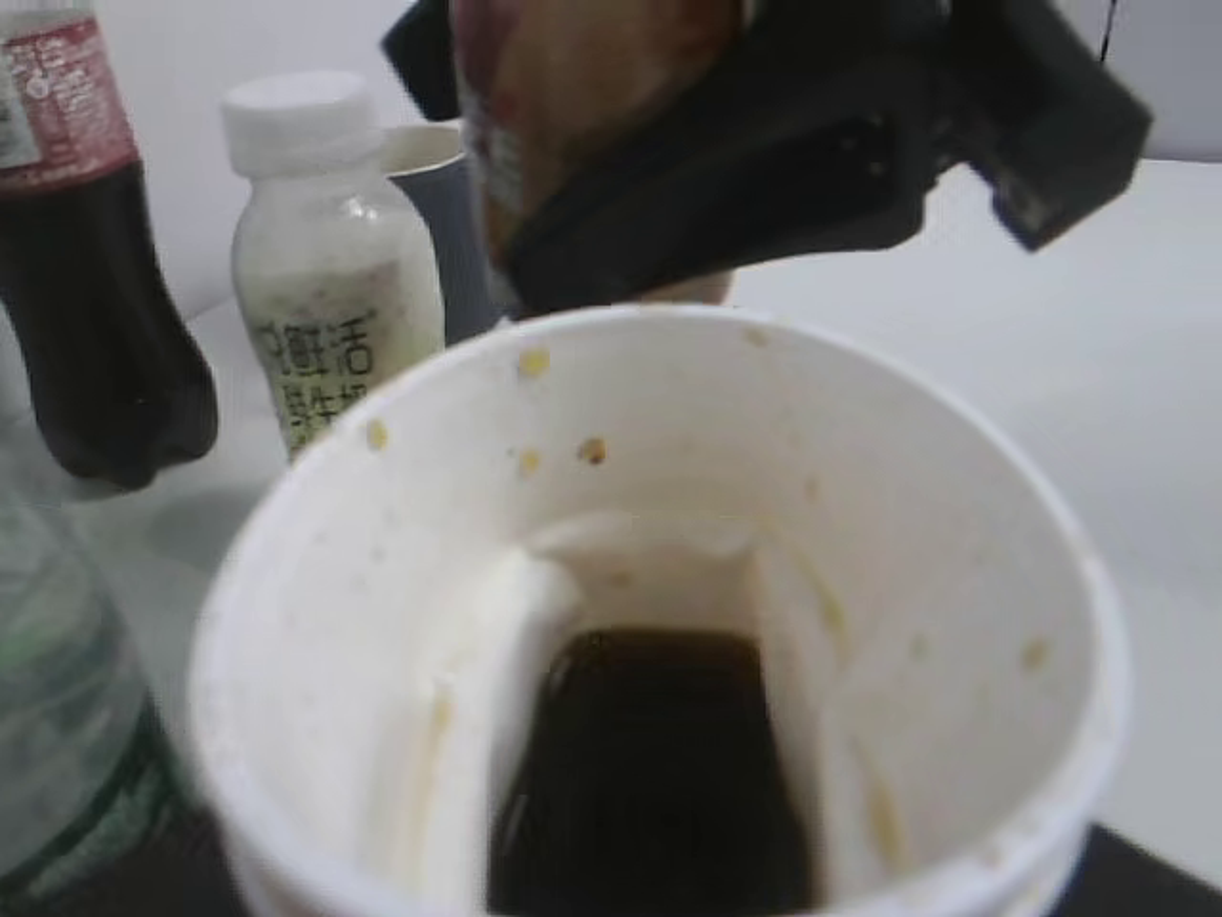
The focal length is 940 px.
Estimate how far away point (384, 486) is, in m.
0.091
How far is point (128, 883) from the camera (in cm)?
6.4
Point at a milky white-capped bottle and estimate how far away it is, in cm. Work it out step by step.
Location: (331, 268)
Endpoints: (234, 282), (422, 219)
Span in the image = √((422 - 234)² + (282 - 219)²) = 198 px
Physical span ≈ 5.4 cm
Distance = focal length × physical span / span in the image = 940 × 5.4 / 198 = 25.6 cm
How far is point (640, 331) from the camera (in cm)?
9.9
